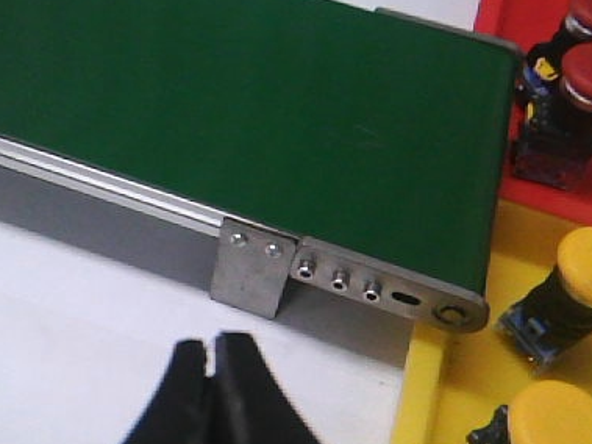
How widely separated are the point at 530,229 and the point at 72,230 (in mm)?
231

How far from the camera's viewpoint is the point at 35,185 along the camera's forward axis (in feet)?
1.291

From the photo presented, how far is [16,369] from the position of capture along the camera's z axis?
338mm

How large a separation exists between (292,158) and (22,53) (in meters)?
0.138

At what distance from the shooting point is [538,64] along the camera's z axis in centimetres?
44.7

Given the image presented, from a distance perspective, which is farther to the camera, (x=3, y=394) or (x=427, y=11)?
(x=427, y=11)

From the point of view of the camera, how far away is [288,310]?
380mm

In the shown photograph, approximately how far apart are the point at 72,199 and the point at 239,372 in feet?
1.032

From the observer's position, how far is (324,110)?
0.361 m

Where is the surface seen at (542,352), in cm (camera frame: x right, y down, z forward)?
(11.0, 5.8, 36.7)

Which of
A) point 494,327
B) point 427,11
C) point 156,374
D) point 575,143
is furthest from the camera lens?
point 427,11

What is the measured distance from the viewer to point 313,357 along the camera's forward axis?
14.53 inches

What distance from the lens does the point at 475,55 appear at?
1.302 feet

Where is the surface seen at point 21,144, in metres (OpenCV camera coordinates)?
(-0.119, -0.033, 0.323)

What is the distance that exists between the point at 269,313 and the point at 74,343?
93 millimetres

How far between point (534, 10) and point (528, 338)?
0.855ft

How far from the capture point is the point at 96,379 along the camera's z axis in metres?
0.343

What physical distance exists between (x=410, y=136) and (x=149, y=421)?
28.7cm

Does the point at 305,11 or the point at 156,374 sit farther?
the point at 305,11

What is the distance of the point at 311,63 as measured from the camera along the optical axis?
37.7cm

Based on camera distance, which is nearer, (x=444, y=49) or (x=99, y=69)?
(x=99, y=69)

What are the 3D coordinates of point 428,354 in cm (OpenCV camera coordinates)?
(5.7, 5.7, 34.5)

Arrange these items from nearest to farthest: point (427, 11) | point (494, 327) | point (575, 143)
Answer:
point (494, 327) → point (575, 143) → point (427, 11)
